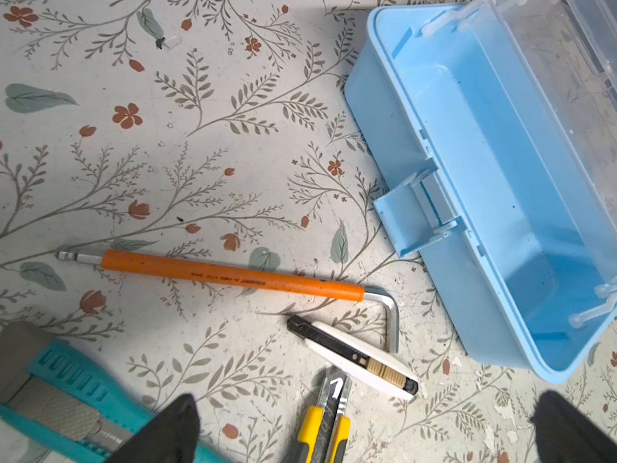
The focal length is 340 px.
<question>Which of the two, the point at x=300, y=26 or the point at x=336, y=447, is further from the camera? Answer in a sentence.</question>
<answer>The point at x=300, y=26 is deeper.</answer>
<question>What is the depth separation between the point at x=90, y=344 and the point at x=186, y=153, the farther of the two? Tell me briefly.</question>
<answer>1.5 in, approximately.</answer>
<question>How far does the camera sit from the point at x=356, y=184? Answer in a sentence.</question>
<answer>The point at x=356, y=184 sits about 10.8 in away.</answer>
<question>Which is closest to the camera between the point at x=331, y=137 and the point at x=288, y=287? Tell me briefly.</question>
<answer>The point at x=288, y=287, it seems.</answer>
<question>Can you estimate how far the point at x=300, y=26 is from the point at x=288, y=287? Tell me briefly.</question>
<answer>Estimated: 8.4 in.</answer>
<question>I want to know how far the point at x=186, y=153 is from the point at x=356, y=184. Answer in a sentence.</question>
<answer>The distance is about 4.9 in.</answer>
